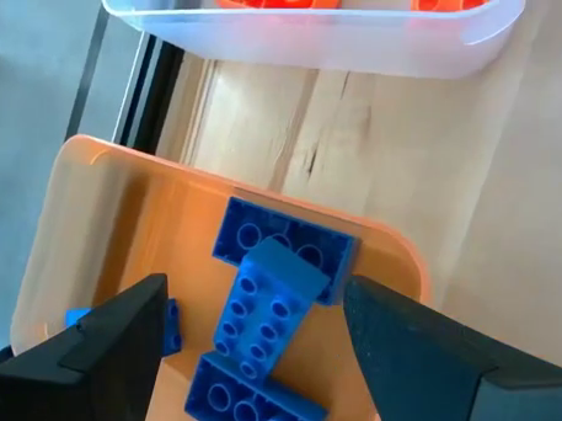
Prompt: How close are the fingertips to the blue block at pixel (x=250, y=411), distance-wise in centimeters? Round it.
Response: 11

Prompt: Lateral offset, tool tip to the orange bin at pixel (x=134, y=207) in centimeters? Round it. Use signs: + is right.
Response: -7

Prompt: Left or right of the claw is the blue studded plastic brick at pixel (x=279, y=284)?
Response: right

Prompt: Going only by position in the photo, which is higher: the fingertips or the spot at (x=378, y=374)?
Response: the fingertips

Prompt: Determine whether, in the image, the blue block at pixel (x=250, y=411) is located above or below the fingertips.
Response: below

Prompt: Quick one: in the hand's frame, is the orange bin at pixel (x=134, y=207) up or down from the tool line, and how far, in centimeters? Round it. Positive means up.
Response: -2

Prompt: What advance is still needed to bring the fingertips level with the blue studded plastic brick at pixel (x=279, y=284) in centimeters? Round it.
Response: 4

